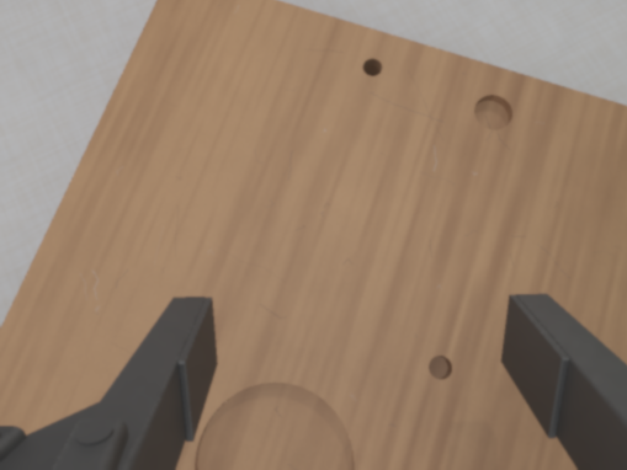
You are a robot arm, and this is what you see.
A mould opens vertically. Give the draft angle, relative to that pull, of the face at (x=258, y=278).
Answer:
90 degrees
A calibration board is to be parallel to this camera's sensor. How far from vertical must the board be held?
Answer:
77 degrees
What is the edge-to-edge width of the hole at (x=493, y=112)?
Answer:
1 centimetre
